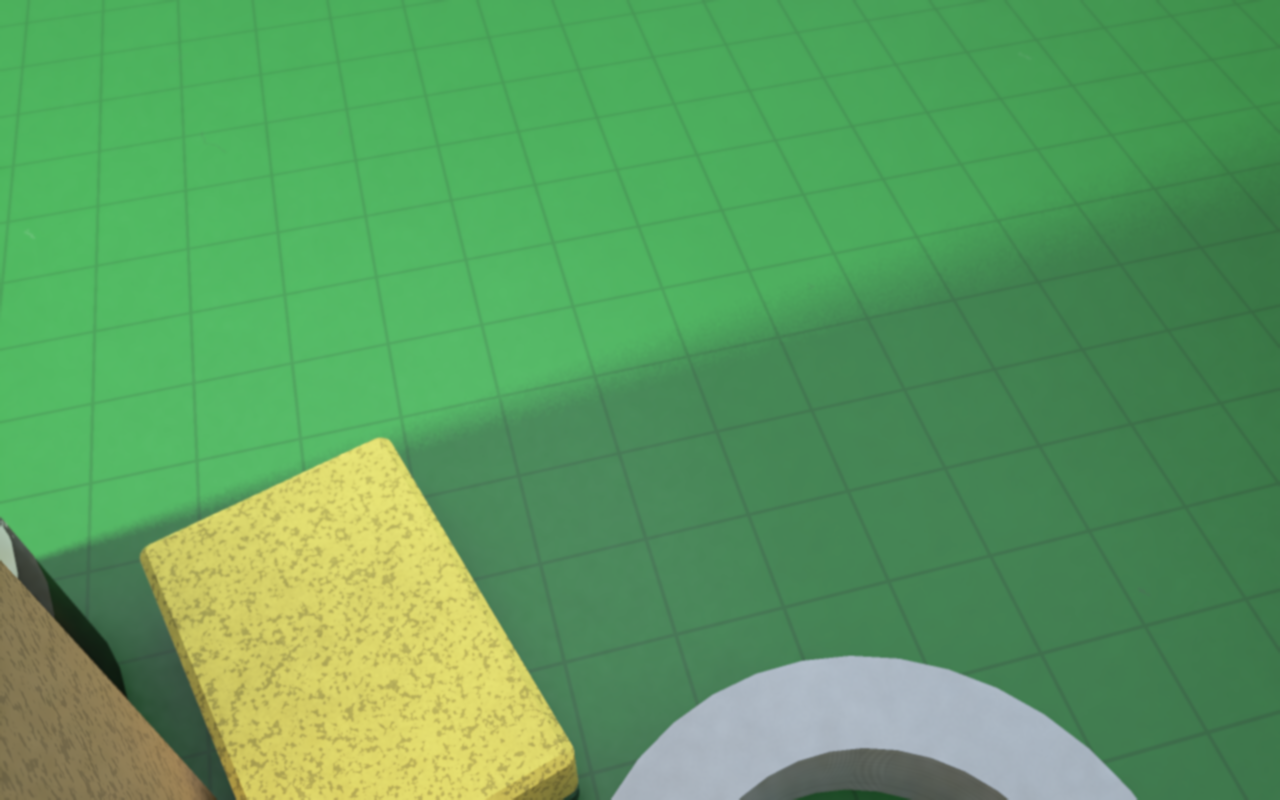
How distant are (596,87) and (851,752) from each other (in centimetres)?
24.4

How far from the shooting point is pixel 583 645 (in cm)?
26.4

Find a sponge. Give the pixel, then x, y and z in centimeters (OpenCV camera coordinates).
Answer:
(352, 647), at (-5.9, 5.1, 23.6)

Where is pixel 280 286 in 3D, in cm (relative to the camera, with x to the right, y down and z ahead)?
(-10.4, -3.3, 33.2)

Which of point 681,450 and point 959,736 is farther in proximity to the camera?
point 681,450

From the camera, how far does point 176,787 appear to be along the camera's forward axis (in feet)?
0.65

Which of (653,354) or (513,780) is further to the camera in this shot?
(653,354)

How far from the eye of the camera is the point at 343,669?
233mm

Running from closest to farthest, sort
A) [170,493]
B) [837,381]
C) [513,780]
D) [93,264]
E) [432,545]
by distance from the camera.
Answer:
[513,780], [432,545], [170,493], [837,381], [93,264]

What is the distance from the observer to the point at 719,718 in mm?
228

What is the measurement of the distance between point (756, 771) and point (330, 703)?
3.35 inches

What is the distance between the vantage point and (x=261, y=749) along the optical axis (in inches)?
8.77

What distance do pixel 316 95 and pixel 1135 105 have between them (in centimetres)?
27.2

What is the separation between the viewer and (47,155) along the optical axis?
0.37m

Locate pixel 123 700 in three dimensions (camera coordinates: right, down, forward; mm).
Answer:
(-86, 50, 192)

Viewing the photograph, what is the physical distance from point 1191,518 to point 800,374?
0.339 feet

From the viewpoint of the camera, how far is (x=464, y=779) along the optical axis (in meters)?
0.22

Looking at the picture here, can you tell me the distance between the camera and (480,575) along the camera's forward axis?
10.82 inches
